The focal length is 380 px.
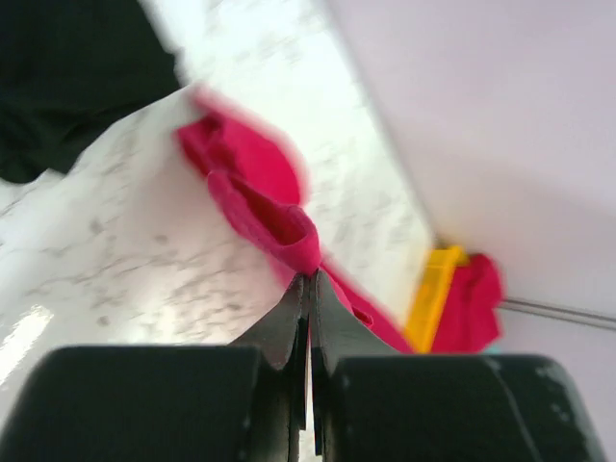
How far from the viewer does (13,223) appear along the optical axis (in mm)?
286

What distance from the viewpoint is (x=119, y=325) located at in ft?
1.160

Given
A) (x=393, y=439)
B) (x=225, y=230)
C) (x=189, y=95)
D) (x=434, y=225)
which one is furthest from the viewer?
(x=434, y=225)

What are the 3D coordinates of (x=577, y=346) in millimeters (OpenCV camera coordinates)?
(606, 262, 856)

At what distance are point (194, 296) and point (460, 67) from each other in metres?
0.460

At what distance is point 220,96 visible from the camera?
416mm

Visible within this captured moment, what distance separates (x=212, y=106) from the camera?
0.399 meters

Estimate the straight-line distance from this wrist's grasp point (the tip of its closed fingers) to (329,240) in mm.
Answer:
437

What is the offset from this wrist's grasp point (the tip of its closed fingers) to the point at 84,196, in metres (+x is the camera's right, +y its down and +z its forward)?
(-0.196, -0.049, 0.172)

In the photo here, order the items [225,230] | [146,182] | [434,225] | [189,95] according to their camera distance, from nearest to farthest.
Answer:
[146,182]
[189,95]
[225,230]
[434,225]

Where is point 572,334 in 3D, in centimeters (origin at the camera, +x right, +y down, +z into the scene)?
(60.6, 23.9, 87.5)

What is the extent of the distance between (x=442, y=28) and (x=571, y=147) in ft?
0.843

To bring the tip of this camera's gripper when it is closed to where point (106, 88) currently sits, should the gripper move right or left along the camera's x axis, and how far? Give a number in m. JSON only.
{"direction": "left", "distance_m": 0.158}

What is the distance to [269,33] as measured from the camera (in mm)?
461

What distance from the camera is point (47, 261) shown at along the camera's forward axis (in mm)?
305

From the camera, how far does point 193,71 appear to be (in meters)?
0.388

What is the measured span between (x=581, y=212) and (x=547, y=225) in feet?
0.228

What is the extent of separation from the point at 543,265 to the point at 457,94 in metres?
0.456

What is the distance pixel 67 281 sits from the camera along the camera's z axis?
317mm

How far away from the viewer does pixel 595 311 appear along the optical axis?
0.848 metres

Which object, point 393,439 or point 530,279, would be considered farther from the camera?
point 530,279

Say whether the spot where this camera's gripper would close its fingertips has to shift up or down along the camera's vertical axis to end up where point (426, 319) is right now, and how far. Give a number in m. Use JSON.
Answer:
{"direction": "down", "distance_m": 0.161}

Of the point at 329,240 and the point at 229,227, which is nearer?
the point at 229,227

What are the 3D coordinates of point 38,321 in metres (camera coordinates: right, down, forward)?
(-0.224, 0.073, 0.304)

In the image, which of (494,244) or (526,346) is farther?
(526,346)

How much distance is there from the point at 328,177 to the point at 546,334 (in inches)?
28.15

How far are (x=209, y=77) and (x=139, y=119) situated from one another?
3.75 inches
